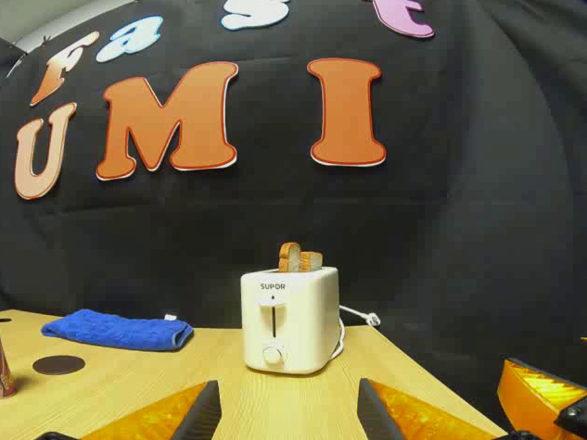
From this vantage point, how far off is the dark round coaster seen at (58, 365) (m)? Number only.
0.313
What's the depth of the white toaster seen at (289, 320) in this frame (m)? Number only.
0.379
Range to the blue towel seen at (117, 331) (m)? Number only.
0.482
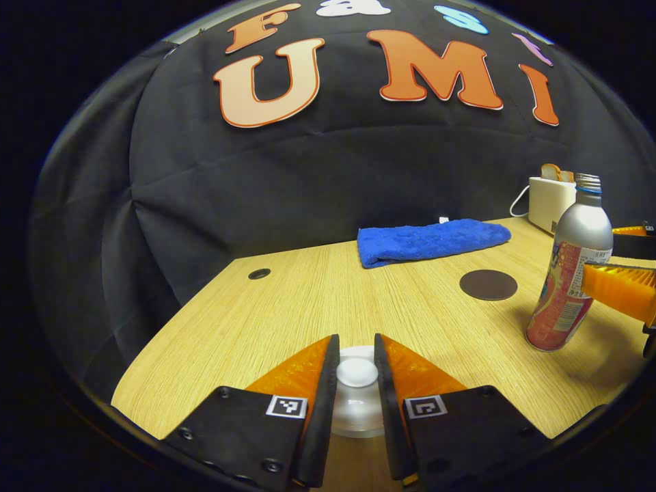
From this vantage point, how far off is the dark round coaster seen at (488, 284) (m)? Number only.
0.260
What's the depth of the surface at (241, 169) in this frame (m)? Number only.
0.510
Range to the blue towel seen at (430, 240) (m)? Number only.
0.416
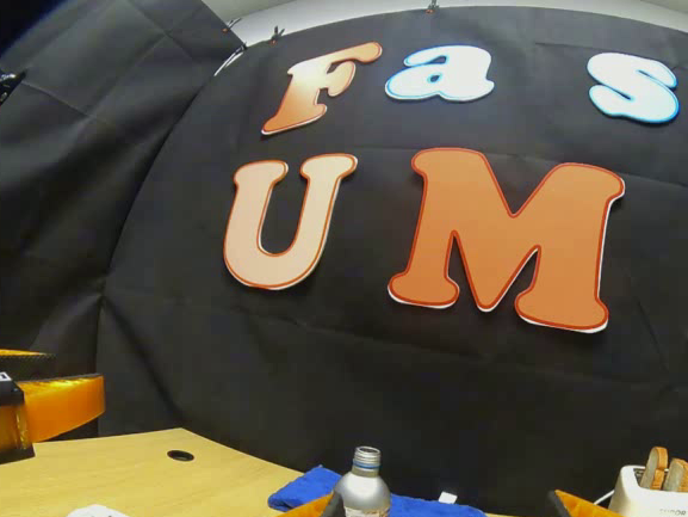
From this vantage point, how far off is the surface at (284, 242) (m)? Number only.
0.717
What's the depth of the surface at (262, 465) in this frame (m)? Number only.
0.600
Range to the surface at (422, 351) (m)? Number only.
0.555
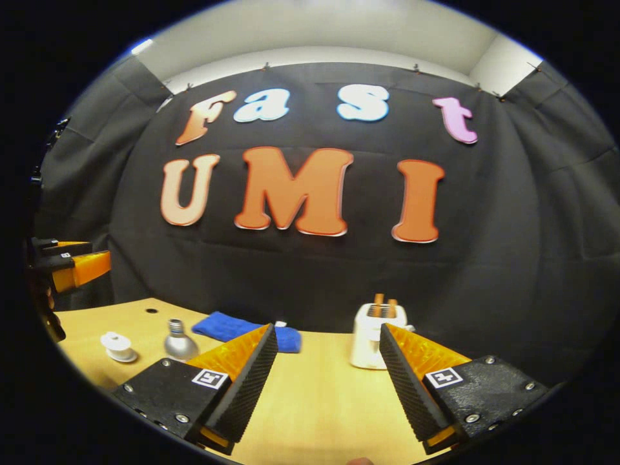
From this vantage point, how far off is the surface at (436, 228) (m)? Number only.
0.591
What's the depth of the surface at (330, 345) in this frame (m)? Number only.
0.534
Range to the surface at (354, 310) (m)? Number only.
0.608
